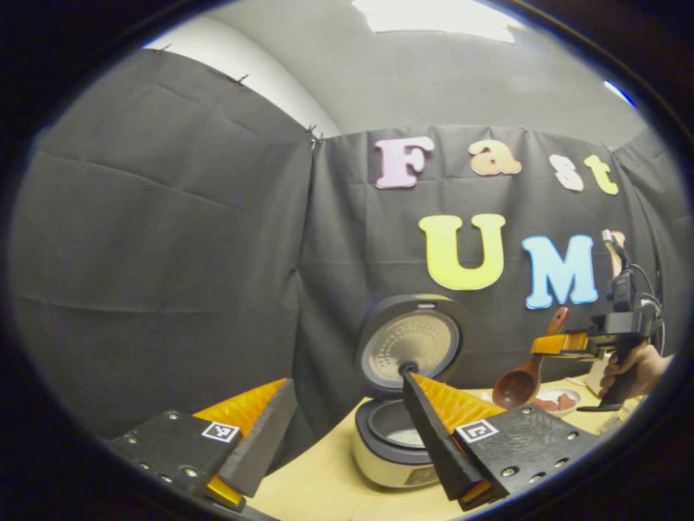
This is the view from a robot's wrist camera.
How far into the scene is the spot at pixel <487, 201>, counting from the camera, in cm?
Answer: Approx. 81.1 cm
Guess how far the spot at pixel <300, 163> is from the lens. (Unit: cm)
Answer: Approx. 113.0 cm
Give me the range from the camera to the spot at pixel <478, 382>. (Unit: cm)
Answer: Approx. 68.0 cm
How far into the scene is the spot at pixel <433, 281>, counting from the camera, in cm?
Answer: Approx. 82.9 cm
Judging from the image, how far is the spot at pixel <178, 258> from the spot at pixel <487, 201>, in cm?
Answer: Approx. 115.3 cm
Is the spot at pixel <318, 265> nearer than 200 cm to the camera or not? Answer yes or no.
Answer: Yes
